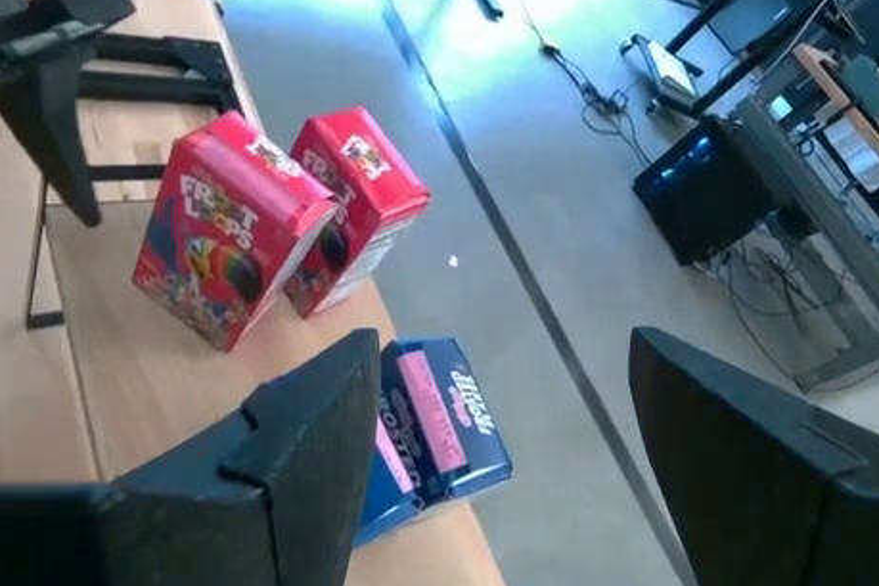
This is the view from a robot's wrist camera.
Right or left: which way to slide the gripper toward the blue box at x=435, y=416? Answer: left
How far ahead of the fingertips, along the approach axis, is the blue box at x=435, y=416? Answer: 13.2 centimetres
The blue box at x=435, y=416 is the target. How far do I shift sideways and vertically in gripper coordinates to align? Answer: left 1.9 centimetres, down 11.0 centimetres
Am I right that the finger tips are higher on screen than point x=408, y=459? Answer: yes
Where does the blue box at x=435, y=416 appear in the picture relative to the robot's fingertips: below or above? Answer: below
